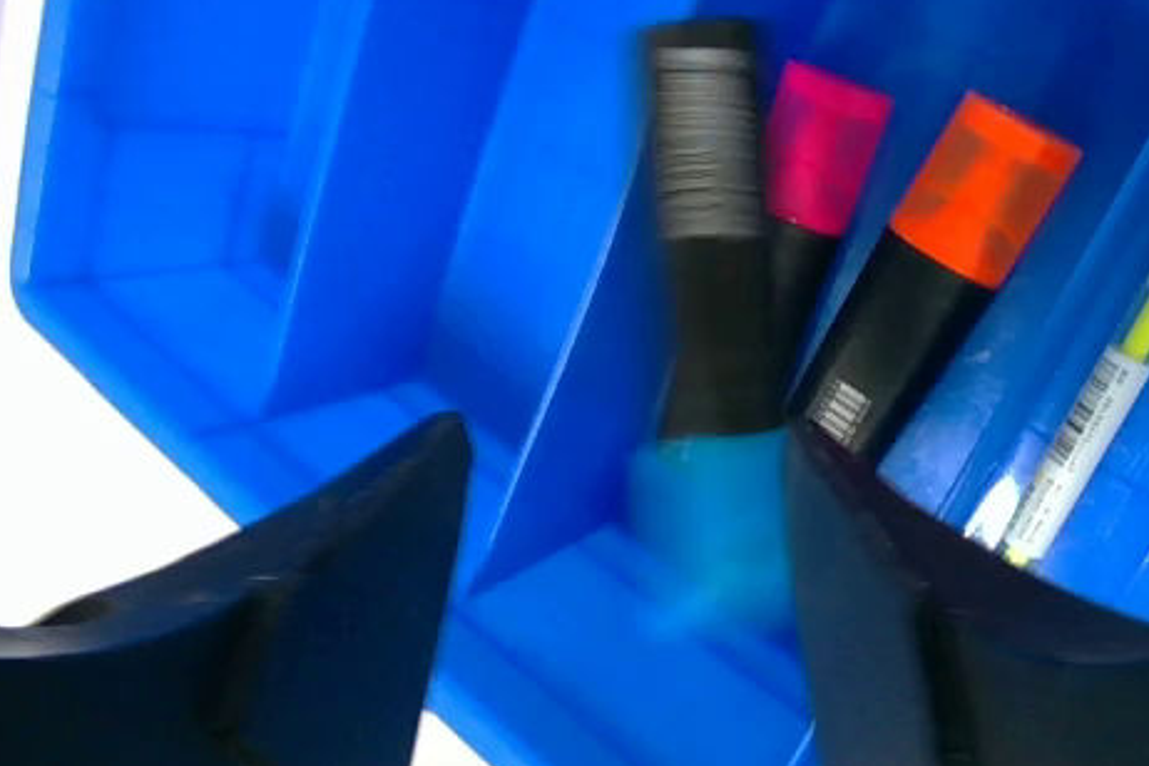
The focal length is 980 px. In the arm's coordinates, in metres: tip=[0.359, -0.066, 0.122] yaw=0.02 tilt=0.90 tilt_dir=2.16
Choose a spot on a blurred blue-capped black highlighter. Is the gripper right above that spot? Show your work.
Blurred blue-capped black highlighter: at (705, 274)
Where the gripper would land: (850, 355)
Gap right in the image: about -0.020 m
Gap up in the image: about 0.019 m
Image right, in the arm's axes = (cos(yaw), sin(yaw)) = (cos(0.02), sin(0.02)) = (1.000, 0.020)
Image up, in the arm's axes = (-sin(yaw), cos(yaw)) = (-0.020, 1.000)
Move = gap right * image right + gap up * image up = -0.020 * (1.000, 0.020) + 0.019 * (-0.020, 1.000) = (-0.020, 0.019) m
Target = tip + move = (0.359, -0.066) + (-0.020, 0.019) = (0.339, -0.047) m
Distance to move = sqrt((-0.020)^2 + 0.019^2) = 0.028 m
Lined up (within 0.02 m)? 0.028 >= 0.02, so no
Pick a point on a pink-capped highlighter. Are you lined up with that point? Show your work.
Pink-capped highlighter: at (819, 155)
Where the gripper would land: (850, 355)
Gap right in the image: about -0.004 m
Gap up in the image: about 0.044 m
Image right, in the arm's axes = (cos(yaw), sin(yaw)) = (cos(0.02), sin(0.02)) = (1.000, 0.020)
Image up, in the arm's axes = (-sin(yaw), cos(yaw)) = (-0.020, 1.000)
Move = gap right * image right + gap up * image up = -0.004 * (1.000, 0.020) + 0.044 * (-0.020, 1.000) = (-0.005, 0.044) m
Target = tip + move = (0.359, -0.066) + (-0.005, 0.044) = (0.354, -0.022) m
Distance to move = sqrt((-0.005)^2 + 0.044^2) = 0.044 m
Lined up (within 0.02 m)? 0.044 >= 0.02, so no
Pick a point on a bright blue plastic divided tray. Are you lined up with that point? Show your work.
Bright blue plastic divided tray: at (165, 225)
Where the gripper would land: (850, 355)
Gap right in the image: about -0.215 m
Gap up in the image: about 0.024 m
Image right, in the arm's axes = (cos(yaw), sin(yaw)) = (cos(0.02), sin(0.02)) = (1.000, 0.020)
Image up, in the arm's axes = (-sin(yaw), cos(yaw)) = (-0.020, 1.000)
Move = gap right * image right + gap up * image up = -0.215 * (1.000, 0.020) + 0.024 * (-0.020, 1.000) = (-0.215, 0.020) m
Target = tip + move = (0.359, -0.066) + (-0.215, 0.020) = (0.144, -0.046) m
Distance to move = sqrt((-0.215)^2 + 0.020^2) = 0.216 m
Lined up (within 0.02 m)? 0.216 >= 0.02, so no
